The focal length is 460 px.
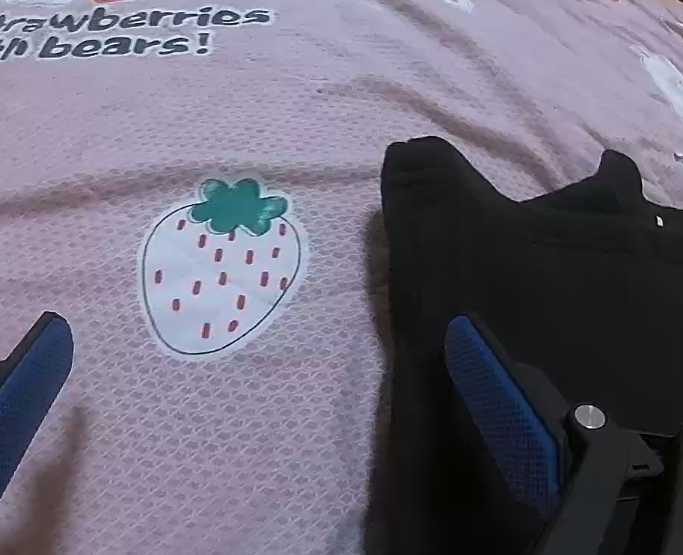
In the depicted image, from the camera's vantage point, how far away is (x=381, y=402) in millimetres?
155

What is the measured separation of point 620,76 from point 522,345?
12.22 inches

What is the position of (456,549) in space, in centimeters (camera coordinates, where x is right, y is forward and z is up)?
(3.8, 11.9, -8.3)

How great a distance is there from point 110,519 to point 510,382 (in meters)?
0.117

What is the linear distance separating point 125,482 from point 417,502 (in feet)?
0.286

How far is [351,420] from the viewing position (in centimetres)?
14.9

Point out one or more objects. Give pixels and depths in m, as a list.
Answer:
- black garment (594, 285): 0.184 m
- large printed strawberry (220, 266): 0.164 m

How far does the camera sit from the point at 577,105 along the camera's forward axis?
277 mm

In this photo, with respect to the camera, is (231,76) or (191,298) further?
(231,76)

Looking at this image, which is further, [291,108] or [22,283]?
[291,108]

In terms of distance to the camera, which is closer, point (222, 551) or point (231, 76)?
point (222, 551)

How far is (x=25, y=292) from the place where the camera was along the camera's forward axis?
0.138 metres

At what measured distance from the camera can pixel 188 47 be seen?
0.222 metres

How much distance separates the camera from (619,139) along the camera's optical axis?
27.1cm

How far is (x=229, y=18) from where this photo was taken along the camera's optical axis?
242 millimetres

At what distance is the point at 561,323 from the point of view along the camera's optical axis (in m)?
0.171

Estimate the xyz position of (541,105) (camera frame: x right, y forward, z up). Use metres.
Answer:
(0.130, 0.258, 0.101)

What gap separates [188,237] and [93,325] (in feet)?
0.161
